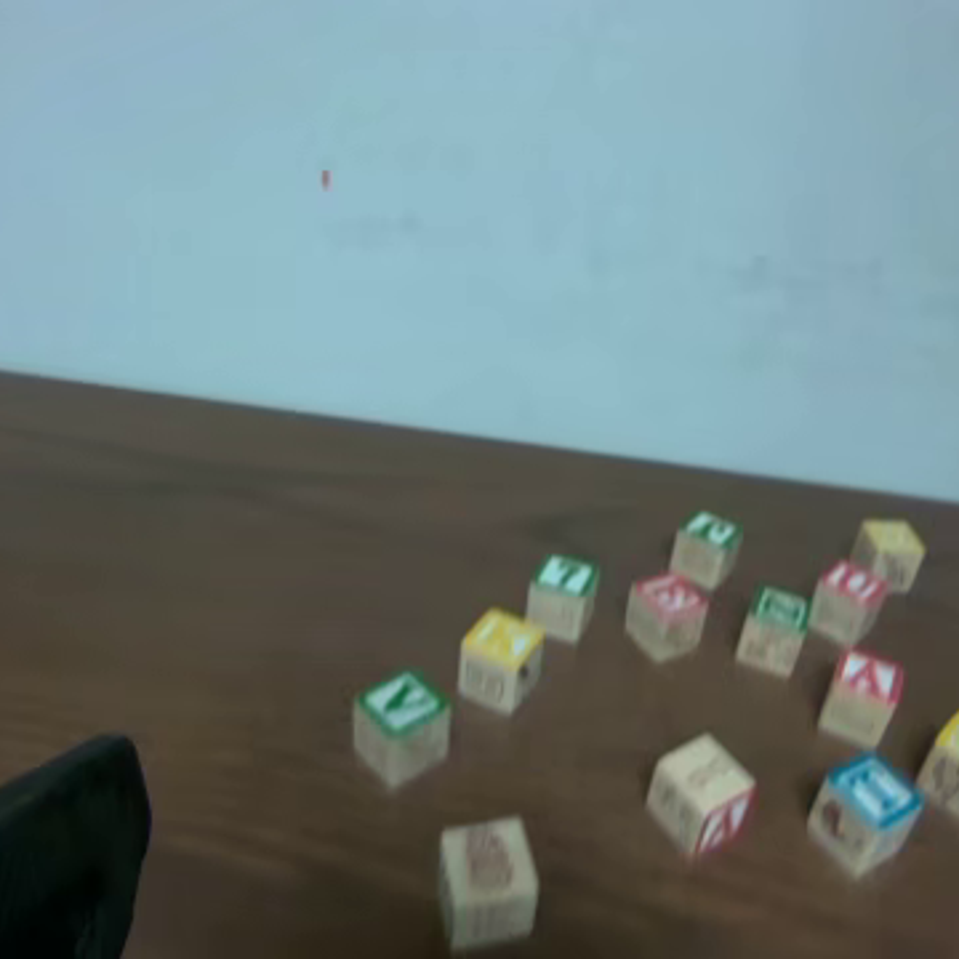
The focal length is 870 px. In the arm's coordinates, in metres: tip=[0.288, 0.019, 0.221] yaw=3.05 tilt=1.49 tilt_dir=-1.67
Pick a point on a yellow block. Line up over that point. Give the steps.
Yellow block: pixel (507, 638)
Where the gripper would land: below the image
Gap right in the image ≈ 0.000 m
Gap up in the image ≈ 0.248 m
Image right, in the arm's axes = (cos(yaw), sin(yaw)) = (cos(3.05), sin(3.05)) = (-0.996, 0.091)
Image up, in the arm's axes = (-sin(yaw), cos(yaw)) = (-0.091, -0.996)
Move = gap right × image right + gap up × image up = 0.000 × (-0.996, 0.091) + 0.248 × (-0.091, -0.996) = (-0.023, -0.247) m
Goal = tip + move = (0.288, 0.019) + (-0.023, -0.247) = (0.265, -0.228) m
Distance to move = √((-0.023)² + (-0.247)²) = 0.248 m
Lined up to begin with (within 0.02 m)? 0.248 ≥ 0.02, so no
